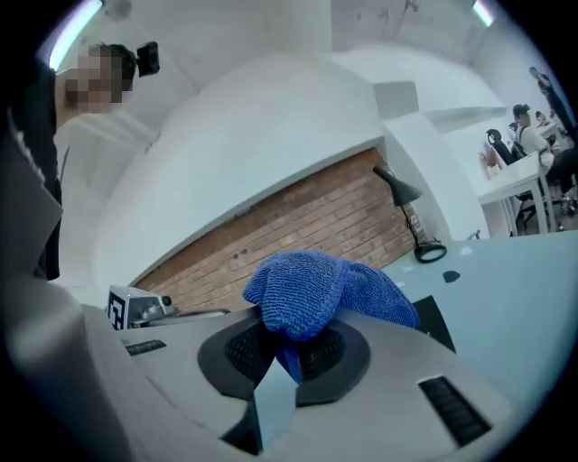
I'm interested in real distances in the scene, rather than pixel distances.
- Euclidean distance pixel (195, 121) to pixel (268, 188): 104 centimeters
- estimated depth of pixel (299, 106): 72 centimeters
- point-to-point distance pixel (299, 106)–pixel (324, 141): 36 centimeters
